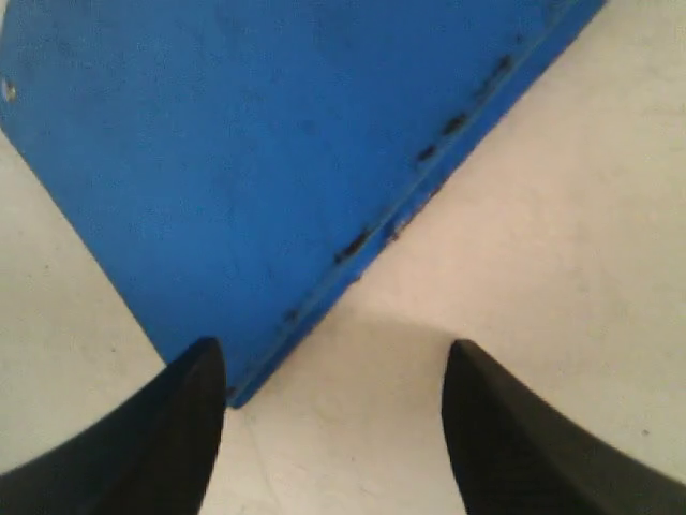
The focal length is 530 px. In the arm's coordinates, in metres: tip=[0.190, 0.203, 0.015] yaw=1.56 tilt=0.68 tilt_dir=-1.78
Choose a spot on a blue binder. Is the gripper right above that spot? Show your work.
Blue binder: at (247, 160)
Where the gripper would land: (393, 343)
Error right in the image: about -0.037 m
Error up in the image: about 0.046 m
Image right, in the arm's axes = (cos(yaw), sin(yaw)) = (cos(1.56), sin(1.56)) = (0.011, 1.000)
Image up, in the arm's axes = (-sin(yaw), cos(yaw)) = (-1.000, 0.011)
Move = error right * image right + error up * image up = -0.037 * (0.011, 1.000) + 0.046 * (-1.000, 0.011) = (-0.046, -0.036) m
Goal = tip + move = (0.190, 0.203) + (-0.046, -0.036) = (0.144, 0.167) m
Length of the move = sqrt((-0.046)^2 + (-0.036)^2) = 0.058 m
Lined up (within 0.02 m)? 0.058 >= 0.02, so no
